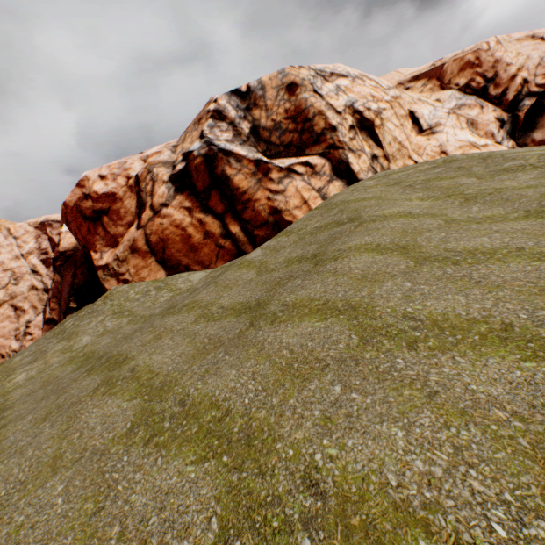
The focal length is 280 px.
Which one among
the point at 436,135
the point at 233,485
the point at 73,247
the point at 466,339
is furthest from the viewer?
the point at 73,247

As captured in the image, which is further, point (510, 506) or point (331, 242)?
point (331, 242)

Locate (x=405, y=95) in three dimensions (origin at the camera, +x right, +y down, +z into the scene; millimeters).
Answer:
(13954, -18674, 29542)

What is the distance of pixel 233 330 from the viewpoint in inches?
278

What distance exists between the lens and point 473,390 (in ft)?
10.3

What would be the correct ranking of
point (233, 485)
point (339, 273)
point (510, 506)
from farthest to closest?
point (339, 273)
point (233, 485)
point (510, 506)

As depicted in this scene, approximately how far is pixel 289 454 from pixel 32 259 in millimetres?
60086

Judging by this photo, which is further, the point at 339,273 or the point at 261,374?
the point at 339,273

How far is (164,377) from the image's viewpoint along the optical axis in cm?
622

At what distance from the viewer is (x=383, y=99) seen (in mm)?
23682

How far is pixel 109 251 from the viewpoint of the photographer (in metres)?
24.1

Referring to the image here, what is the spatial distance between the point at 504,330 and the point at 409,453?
2462mm

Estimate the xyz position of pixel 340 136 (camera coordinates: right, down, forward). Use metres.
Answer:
(5.01, -9.95, 20.54)

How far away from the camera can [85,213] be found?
25.1 m

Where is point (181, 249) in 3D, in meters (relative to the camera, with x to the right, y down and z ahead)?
(-6.93, -1.73, 21.35)

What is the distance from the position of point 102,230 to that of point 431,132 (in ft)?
107

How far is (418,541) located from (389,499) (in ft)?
1.04

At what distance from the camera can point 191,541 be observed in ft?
8.71

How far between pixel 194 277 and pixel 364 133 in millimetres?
17218

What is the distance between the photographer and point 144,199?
2284cm

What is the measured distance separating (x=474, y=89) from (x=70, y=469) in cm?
4278

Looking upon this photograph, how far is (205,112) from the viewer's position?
2326 centimetres

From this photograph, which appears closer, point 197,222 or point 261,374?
point 261,374
